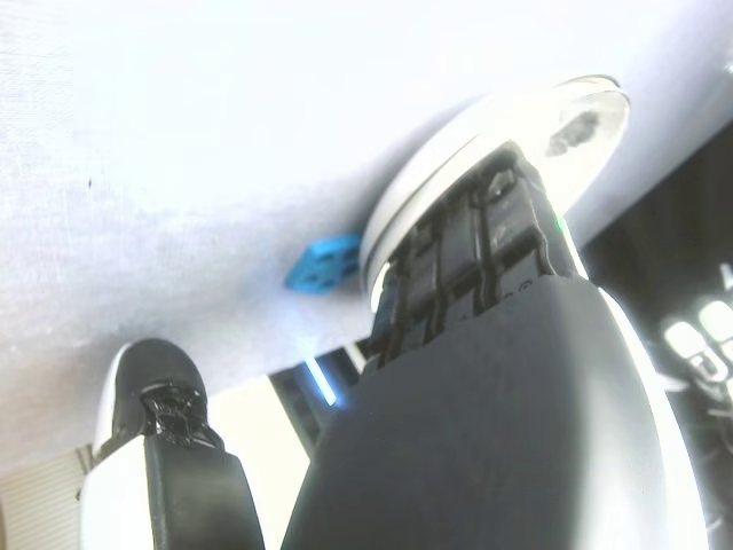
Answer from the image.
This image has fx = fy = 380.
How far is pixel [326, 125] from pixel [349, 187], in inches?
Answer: 1.6 inches.
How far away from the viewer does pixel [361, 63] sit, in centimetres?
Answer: 12.7 centimetres.
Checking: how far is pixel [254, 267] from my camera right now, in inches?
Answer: 7.5 inches.
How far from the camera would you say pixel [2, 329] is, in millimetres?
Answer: 133 millimetres.
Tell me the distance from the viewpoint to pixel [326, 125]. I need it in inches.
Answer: 5.5 inches.
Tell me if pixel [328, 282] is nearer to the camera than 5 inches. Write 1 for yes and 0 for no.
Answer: 0
